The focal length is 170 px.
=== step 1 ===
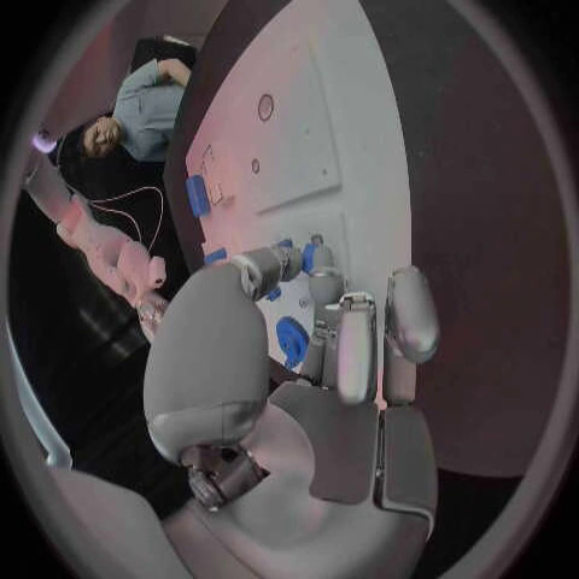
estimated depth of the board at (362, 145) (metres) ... 0.093
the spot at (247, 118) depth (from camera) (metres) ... 0.137
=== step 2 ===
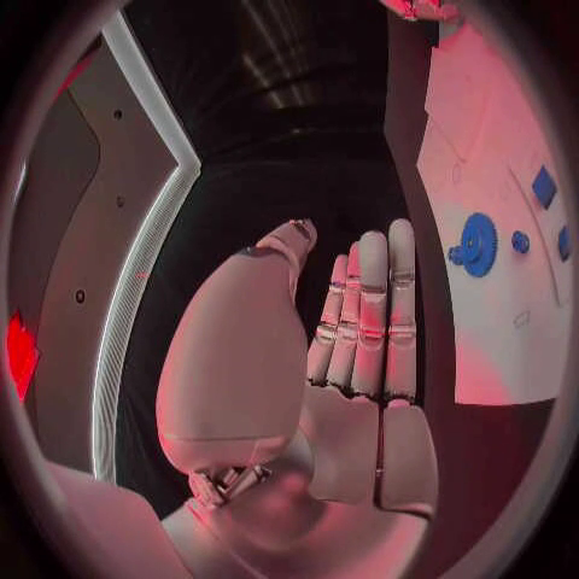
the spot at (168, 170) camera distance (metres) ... 1.123
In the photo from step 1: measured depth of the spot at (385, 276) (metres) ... 0.118
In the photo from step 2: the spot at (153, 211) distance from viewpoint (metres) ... 1.042
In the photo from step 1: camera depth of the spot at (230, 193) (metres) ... 0.200
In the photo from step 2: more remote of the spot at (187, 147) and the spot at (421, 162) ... spot at (187, 147)
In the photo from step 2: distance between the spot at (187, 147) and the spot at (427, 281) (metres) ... 2.092
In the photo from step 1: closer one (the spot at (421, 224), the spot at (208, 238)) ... spot at (421, 224)
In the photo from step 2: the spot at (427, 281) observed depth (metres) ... 0.272
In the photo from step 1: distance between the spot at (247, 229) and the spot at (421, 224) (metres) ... 0.197
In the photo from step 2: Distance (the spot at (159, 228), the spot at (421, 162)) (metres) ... 1.671
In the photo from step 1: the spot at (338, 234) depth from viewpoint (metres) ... 0.129
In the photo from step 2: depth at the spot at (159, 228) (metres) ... 1.101
